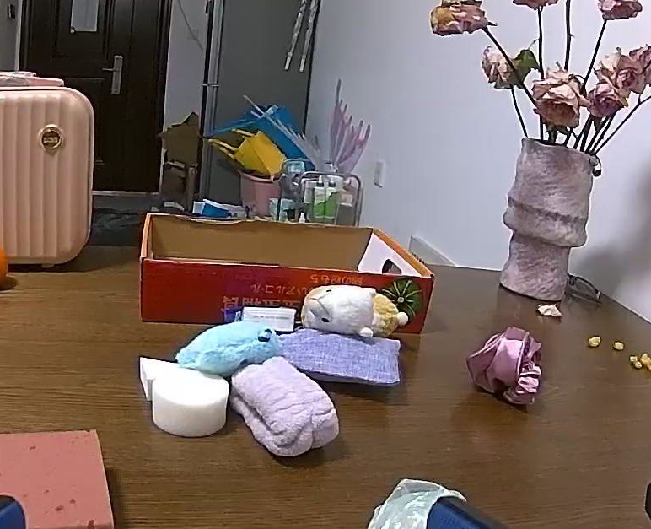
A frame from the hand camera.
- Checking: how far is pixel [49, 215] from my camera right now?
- Estimated at 74.8 centimetres.
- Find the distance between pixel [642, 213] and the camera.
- About 100.5 centimetres from the camera.
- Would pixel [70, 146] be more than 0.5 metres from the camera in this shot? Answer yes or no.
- Yes.
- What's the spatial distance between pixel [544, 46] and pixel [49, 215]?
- About 110.0 centimetres.
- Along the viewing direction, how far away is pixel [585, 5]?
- Pixel [585, 5] sits about 114.0 centimetres away.
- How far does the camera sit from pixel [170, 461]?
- That's 42.2 centimetres.
